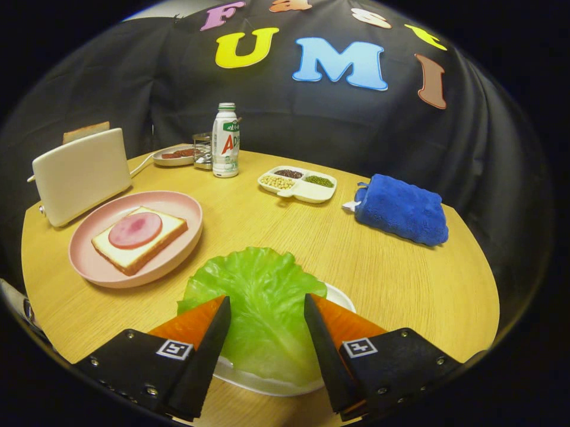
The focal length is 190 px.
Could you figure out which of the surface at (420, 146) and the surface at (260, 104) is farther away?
The surface at (260, 104)
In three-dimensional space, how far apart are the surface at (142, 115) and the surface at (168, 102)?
21.7 cm
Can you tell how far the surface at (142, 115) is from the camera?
73.0 cm
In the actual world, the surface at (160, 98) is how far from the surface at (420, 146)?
136.2 cm
